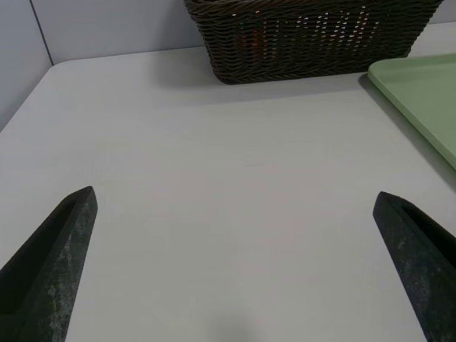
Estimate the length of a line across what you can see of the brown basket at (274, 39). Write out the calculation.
Real size ≈ 24.0 cm
Opposite edges: (204, 41), (413, 41)
Apparent size = 413 - 204 = 209 px
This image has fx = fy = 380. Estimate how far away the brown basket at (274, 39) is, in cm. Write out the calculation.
Depth = focal length · real size / apparent size = 380 · 24.0 / 209 = 43.6 cm
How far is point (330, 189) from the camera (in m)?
0.292
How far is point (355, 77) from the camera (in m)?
0.445
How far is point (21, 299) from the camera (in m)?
0.077
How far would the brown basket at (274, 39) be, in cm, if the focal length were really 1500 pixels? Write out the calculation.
Depth = focal length · real size / apparent size = 1500 · 24.0 / 209 = 172.2 cm
